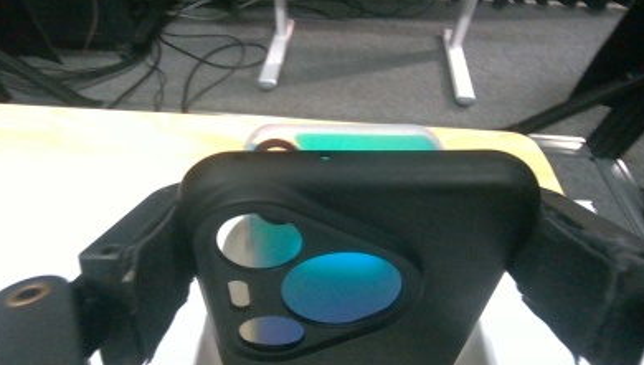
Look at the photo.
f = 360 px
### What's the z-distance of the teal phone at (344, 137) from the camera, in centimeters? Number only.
13

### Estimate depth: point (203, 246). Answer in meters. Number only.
0.08

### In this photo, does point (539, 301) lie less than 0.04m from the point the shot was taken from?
No

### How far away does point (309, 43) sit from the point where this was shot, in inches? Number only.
62

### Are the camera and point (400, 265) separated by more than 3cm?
Yes

